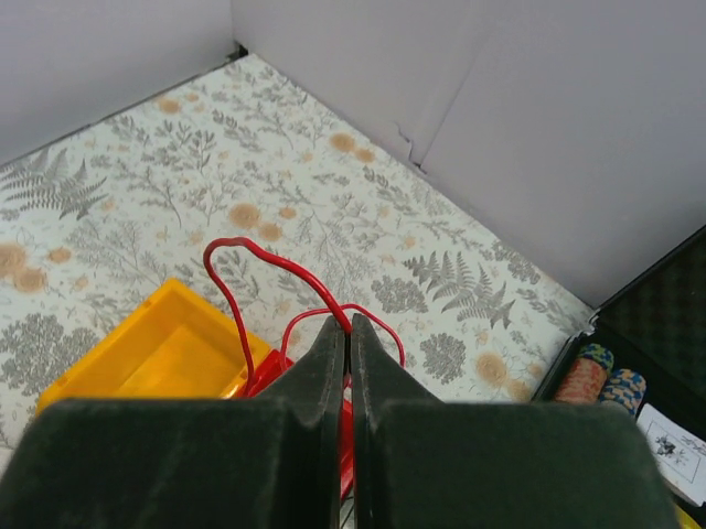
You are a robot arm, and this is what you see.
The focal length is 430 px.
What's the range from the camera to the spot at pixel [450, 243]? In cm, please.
It's roughly 59.9 cm from the lens.
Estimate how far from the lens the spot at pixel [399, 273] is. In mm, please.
That's 557 mm.
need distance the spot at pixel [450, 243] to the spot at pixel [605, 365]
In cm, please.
~23.8 cm
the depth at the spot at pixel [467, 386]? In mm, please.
Maybe 496 mm.
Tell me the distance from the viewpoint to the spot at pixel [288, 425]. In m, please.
Somewhere near 0.038 m.
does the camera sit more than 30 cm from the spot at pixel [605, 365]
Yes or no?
yes
